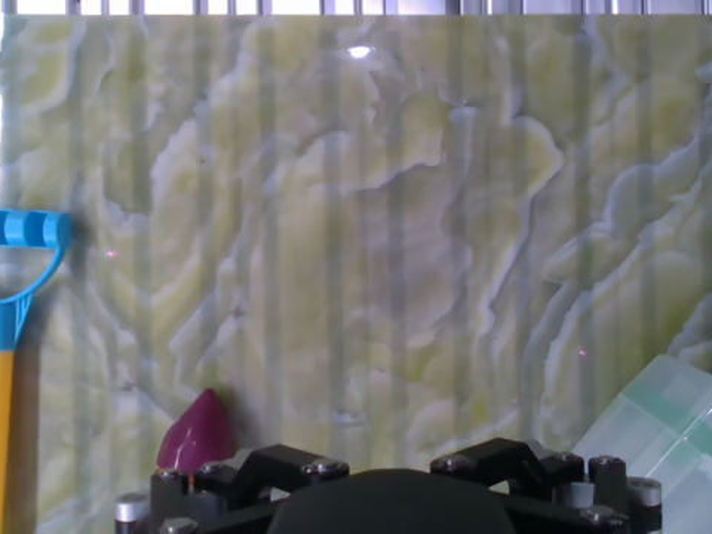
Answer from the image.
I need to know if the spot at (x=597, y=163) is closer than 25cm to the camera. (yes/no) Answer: No
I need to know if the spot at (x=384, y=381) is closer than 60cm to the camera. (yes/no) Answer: Yes
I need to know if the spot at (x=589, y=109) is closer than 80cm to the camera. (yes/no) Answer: Yes
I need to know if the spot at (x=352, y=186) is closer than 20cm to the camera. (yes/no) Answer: No
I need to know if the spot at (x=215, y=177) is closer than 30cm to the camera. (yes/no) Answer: No
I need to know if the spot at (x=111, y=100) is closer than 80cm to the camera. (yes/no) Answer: Yes
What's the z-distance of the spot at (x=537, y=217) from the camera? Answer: Approx. 41.8cm
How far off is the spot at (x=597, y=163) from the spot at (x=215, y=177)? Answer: Approx. 24.1cm
